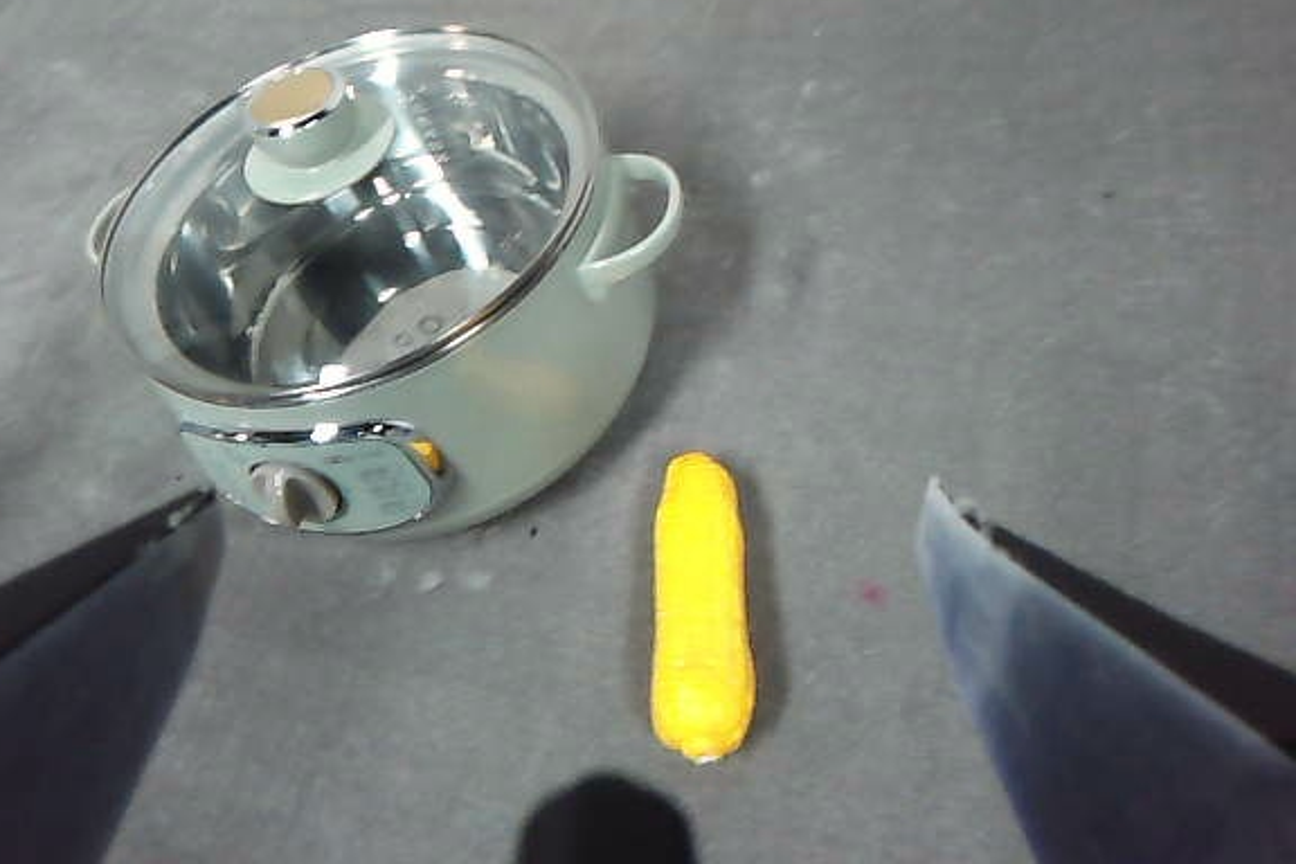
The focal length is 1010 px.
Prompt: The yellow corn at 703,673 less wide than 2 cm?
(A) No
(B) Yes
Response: A

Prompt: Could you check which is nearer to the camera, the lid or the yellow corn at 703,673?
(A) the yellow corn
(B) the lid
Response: A

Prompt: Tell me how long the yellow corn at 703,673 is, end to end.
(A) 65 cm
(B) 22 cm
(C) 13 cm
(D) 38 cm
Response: C

